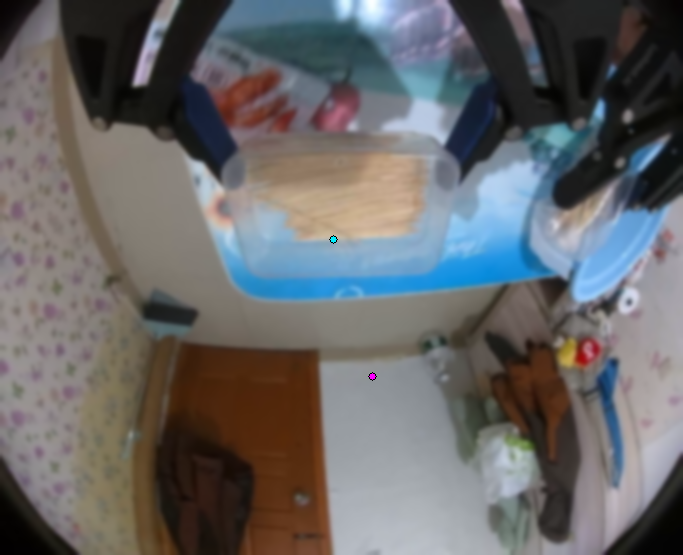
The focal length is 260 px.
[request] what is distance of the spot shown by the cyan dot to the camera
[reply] 12.9 cm
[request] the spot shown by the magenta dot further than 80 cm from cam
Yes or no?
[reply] yes
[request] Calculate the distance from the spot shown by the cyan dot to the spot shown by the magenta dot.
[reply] 150.4 cm
